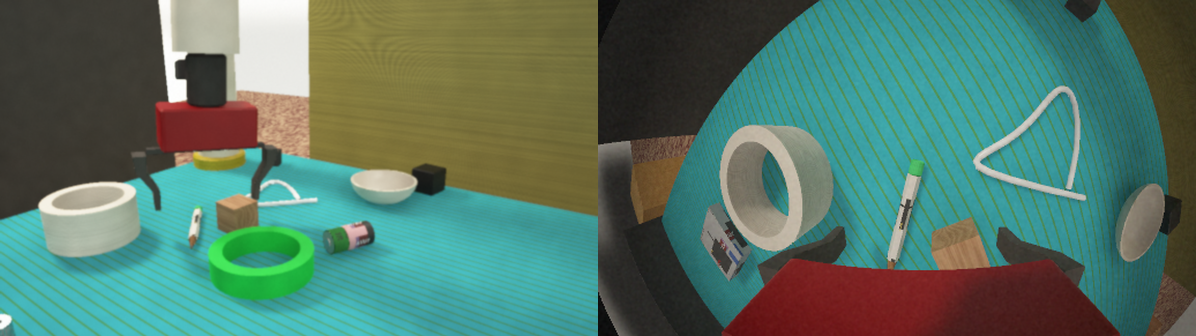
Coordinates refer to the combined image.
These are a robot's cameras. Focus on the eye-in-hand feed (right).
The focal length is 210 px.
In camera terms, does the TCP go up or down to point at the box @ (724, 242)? Down
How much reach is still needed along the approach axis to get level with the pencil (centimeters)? Around 2.2 centimeters
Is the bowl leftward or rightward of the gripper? Right
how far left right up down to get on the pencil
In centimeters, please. 1.3 centimeters left / 1.2 centimeters up
